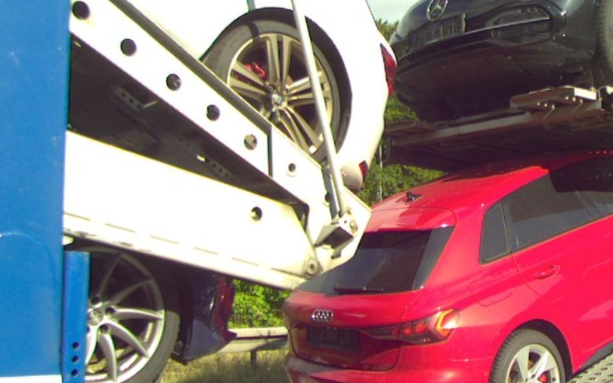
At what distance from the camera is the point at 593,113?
15.4 ft

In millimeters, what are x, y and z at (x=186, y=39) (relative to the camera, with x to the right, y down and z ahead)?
(-418, -518, 2909)

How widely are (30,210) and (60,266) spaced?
0.18 m

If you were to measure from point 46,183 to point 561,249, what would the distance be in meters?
3.11

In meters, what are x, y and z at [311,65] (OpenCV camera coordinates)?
(0.03, -0.51, 3.35)

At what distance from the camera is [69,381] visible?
3754 millimetres

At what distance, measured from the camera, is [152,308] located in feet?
10.6

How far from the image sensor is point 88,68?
247 cm

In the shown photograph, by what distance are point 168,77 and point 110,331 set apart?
849 millimetres

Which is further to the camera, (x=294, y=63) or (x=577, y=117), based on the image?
(x=577, y=117)

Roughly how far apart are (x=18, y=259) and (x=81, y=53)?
63 centimetres

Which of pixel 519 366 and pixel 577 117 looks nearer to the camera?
pixel 519 366

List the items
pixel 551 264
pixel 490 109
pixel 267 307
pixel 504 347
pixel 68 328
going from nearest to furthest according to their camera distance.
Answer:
pixel 68 328 < pixel 267 307 < pixel 504 347 < pixel 551 264 < pixel 490 109

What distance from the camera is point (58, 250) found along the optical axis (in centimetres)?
238

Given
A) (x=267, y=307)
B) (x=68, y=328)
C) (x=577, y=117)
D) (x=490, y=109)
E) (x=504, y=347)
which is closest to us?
(x=68, y=328)

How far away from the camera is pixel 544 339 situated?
4.27m

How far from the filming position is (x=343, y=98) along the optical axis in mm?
3118

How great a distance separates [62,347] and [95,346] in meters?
0.09

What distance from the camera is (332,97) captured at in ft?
11.0

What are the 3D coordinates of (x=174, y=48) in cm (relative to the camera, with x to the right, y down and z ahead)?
(-45, -48, 286)

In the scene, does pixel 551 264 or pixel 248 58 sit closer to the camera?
pixel 248 58

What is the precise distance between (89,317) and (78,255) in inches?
7.2

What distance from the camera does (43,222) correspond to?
94.0 inches
